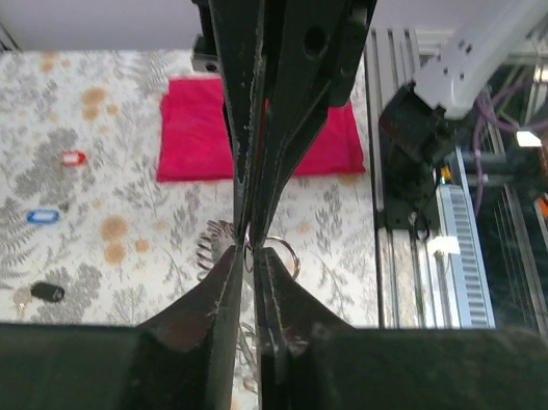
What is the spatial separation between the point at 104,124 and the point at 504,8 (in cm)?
58.3

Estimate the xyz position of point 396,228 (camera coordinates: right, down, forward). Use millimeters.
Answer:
(165, 32, 553)

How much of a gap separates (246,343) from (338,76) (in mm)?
383

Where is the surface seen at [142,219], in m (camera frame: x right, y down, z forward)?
(-0.190, 0.021, 0.577)

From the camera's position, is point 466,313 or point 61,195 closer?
point 466,313

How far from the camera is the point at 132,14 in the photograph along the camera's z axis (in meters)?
0.753

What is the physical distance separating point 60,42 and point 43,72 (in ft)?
0.349

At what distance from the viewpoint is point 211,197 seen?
0.591 meters

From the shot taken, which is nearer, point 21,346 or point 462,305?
point 21,346

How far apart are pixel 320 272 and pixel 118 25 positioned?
625 mm

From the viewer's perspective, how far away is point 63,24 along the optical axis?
2.551 ft

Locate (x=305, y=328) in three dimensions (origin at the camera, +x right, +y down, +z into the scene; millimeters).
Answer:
(6, 23, 75)

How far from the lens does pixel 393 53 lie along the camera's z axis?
732 mm

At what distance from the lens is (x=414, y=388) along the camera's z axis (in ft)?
0.101

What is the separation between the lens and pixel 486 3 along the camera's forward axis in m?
0.414

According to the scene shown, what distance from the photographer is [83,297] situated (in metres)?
0.521

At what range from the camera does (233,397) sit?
0.457 m

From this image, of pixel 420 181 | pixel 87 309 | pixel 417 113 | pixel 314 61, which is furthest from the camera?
pixel 420 181

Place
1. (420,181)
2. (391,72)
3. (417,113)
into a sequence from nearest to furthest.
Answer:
(417,113) → (420,181) → (391,72)

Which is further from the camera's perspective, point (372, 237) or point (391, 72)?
point (391, 72)

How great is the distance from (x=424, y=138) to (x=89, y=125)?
1.739ft

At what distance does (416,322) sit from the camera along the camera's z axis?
0.494 meters

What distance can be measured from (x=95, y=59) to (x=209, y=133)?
1.064 feet
